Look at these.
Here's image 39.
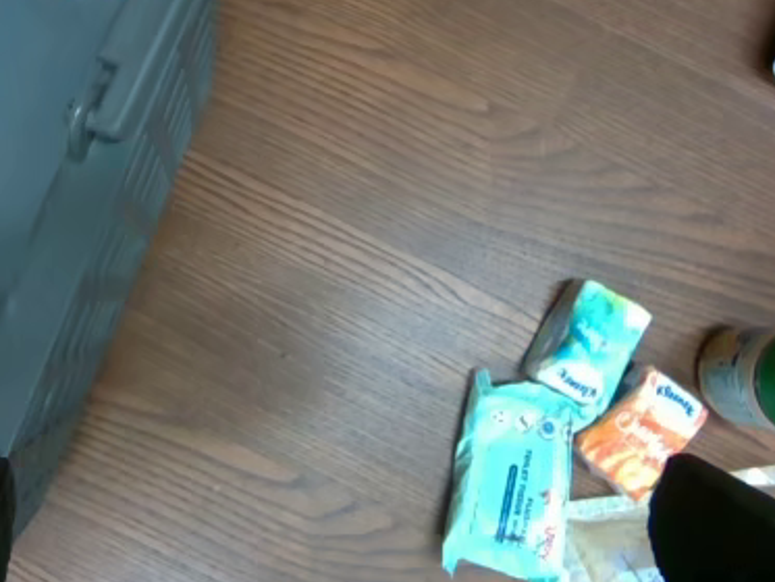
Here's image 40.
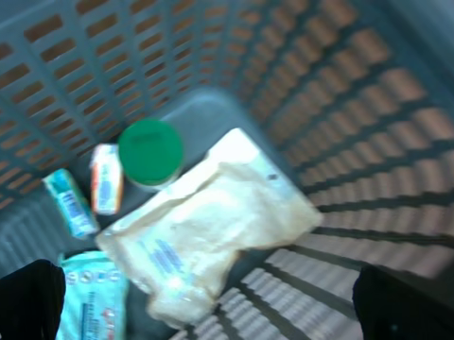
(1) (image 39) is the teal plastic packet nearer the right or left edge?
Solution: Right
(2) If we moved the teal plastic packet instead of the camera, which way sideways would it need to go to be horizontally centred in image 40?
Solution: Right
